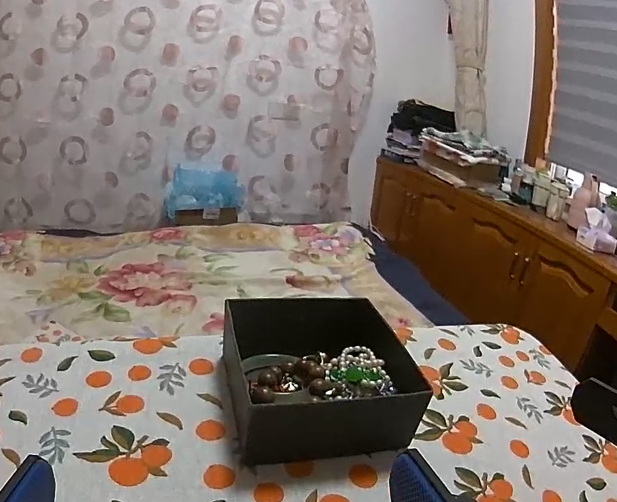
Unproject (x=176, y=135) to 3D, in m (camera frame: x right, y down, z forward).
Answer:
(-0.628, -0.596, 1.978)

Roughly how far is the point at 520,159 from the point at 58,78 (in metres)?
2.25

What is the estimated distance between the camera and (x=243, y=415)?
9.62 inches

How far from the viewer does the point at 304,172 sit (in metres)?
2.23

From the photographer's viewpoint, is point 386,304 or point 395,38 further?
point 395,38

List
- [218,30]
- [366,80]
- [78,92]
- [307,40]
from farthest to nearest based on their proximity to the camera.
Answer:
[366,80]
[307,40]
[218,30]
[78,92]

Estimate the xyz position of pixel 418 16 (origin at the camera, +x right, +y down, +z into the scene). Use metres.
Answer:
(0.696, -1.393, 2.132)

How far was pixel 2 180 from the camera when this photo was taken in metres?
1.67

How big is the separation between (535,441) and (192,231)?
49.69 inches

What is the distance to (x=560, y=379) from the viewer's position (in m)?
0.40

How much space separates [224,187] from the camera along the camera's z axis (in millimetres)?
2079

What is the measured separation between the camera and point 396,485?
102 millimetres

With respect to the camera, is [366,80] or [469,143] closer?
[469,143]

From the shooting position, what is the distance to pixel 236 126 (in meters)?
2.07

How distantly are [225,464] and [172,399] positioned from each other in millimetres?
75

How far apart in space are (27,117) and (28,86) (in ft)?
0.52

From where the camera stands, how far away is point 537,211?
164.0 cm

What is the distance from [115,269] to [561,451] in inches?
46.20

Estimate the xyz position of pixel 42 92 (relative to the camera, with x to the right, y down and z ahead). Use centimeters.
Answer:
(-119.7, -83.5, 162.1)

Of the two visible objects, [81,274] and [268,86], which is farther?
[268,86]

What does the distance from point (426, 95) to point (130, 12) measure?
163.6 centimetres

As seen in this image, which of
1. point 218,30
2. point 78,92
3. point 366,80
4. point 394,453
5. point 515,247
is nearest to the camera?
point 394,453

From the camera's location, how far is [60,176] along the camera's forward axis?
1.79m
